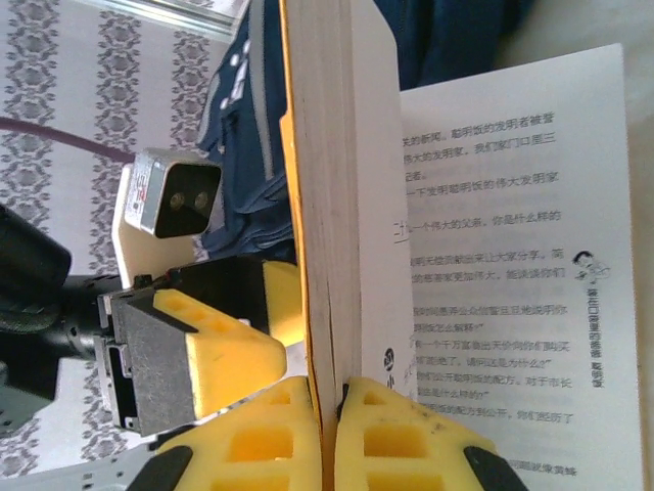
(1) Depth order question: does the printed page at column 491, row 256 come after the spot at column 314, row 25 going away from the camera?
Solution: Yep
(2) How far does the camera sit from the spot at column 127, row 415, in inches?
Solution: 7.0in
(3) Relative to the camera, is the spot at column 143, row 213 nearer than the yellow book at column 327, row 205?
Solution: Nope
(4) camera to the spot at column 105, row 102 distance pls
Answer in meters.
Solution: 0.753m
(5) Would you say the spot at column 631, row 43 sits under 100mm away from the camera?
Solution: Nope
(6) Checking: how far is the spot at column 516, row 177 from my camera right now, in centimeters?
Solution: 18.1cm
